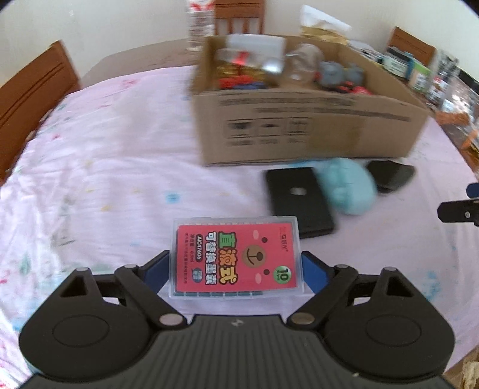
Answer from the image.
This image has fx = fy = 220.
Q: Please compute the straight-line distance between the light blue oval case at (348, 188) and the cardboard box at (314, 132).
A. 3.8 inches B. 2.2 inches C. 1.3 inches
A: B. 2.2 inches
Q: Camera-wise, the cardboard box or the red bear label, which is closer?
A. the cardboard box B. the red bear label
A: B. the red bear label
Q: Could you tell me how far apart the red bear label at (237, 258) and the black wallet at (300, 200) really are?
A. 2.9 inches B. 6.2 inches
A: A. 2.9 inches
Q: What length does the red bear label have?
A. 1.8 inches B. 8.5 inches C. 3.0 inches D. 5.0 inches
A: C. 3.0 inches
